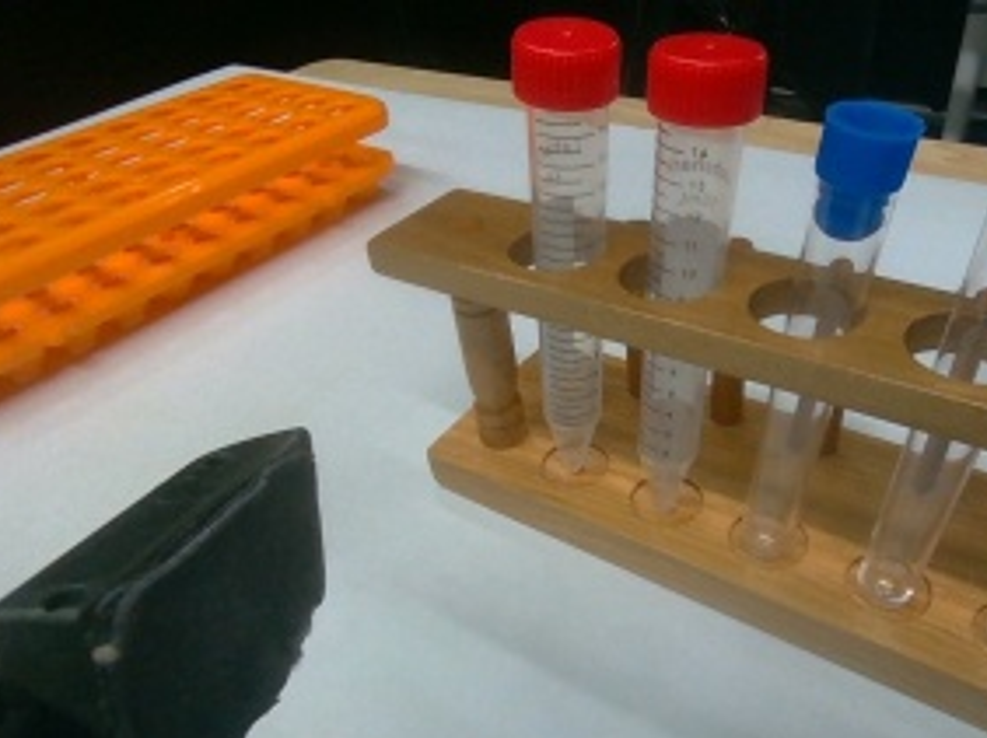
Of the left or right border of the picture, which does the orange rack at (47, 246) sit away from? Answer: Right
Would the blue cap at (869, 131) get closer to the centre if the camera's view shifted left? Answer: No
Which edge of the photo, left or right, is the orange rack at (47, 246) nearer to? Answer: Left
